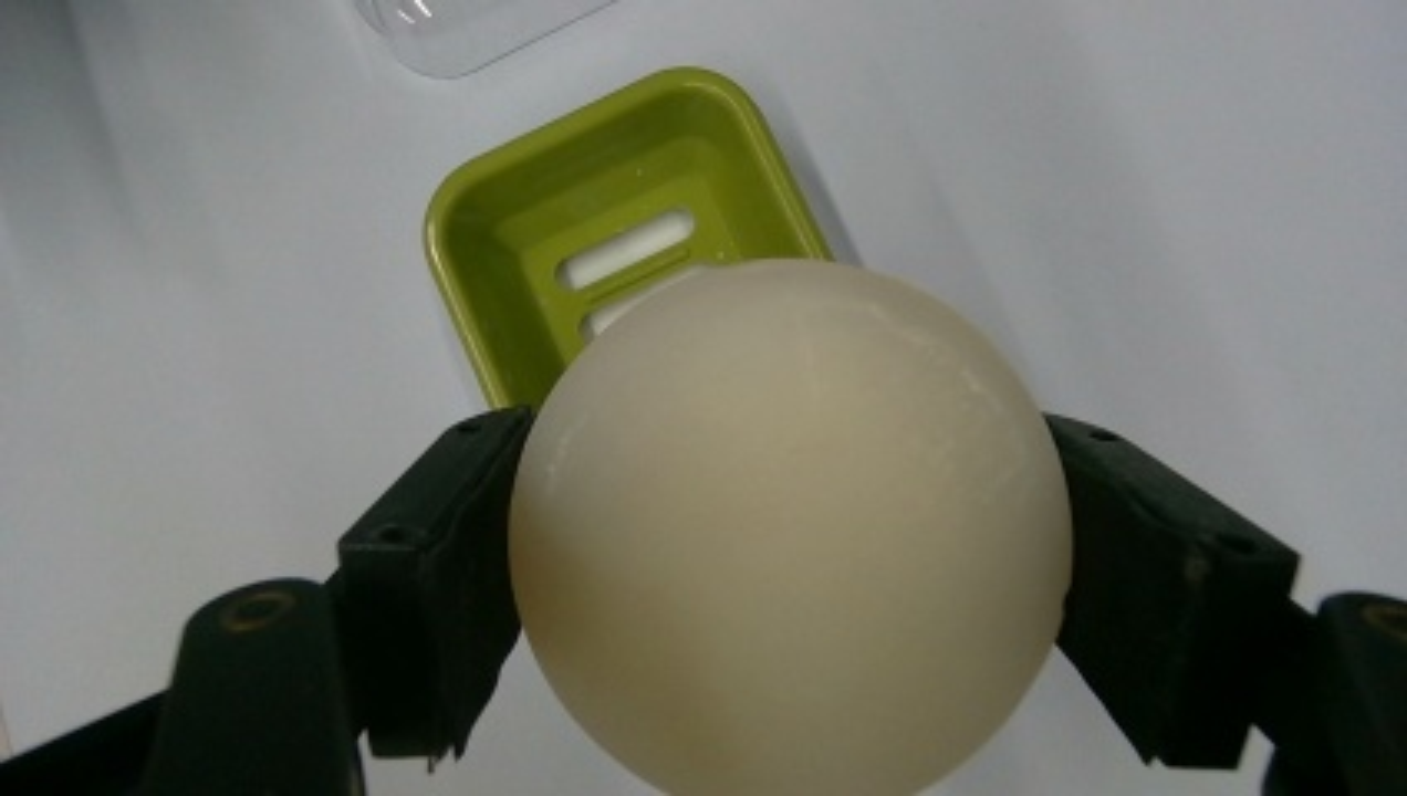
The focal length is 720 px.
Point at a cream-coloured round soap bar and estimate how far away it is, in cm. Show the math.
Location: (788, 542)
Edges: (512, 529), (1066, 529)
Size in pixels = 1066 - 512 = 554 px
Physical size ≈ 6.2 cm
Distance from the camera = focal length × physical size / size in pixels = 720 × 6.2 / 554 = 8.1 cm
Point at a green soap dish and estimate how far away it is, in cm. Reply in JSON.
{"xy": [642, 190], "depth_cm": 20.7}
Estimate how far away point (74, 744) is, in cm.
5.8
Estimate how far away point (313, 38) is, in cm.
23.5
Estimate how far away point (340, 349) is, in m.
0.223
